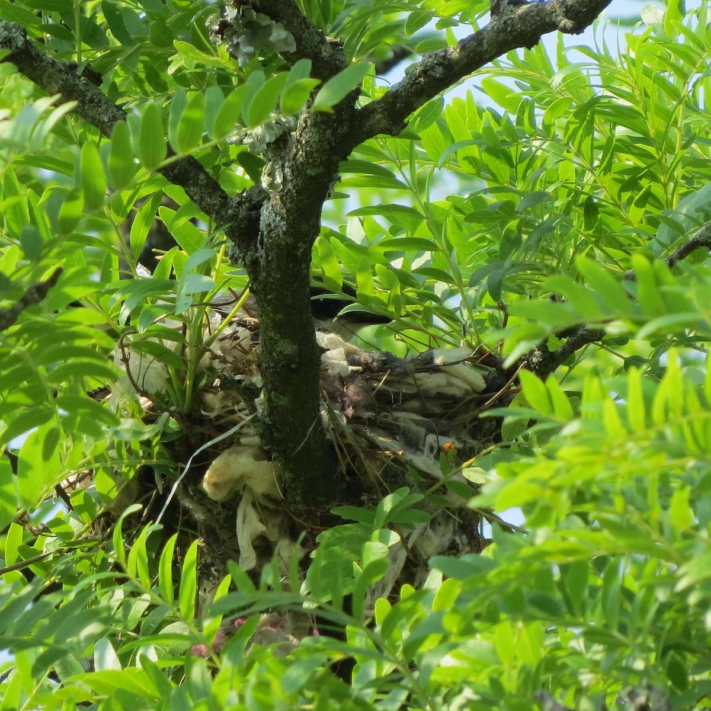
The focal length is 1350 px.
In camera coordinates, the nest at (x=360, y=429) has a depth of 73.4 cm.
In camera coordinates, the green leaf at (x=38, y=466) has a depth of 59.9 cm.
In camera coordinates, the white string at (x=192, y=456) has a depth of 67.3 cm.
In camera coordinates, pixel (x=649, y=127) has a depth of 75.9 cm.
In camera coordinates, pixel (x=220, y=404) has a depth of 72.4 cm.
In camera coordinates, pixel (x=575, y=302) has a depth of 42.7 cm.
